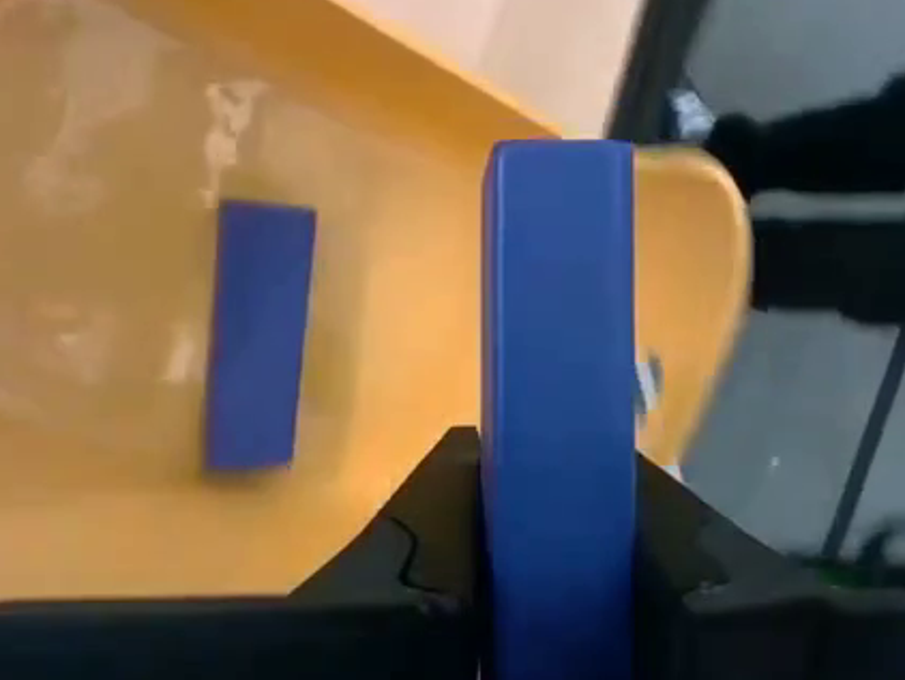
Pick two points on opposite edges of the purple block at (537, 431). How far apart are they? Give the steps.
Real span ≈ 1.6 cm
Edges: (481, 431), (633, 431)
Apparent span = 633 − 481 = 152 px
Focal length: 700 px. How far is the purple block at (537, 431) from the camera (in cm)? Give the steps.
Depth = focal length × real span / apparent span = 700 × 1.6 / 152 = 7.4 cm
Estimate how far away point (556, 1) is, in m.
0.227
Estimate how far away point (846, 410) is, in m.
1.557
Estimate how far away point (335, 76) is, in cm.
19.0
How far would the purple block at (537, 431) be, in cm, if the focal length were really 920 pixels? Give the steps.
Depth = focal length × real span / apparent span = 920 × 1.6 / 152 = 9.7 cm
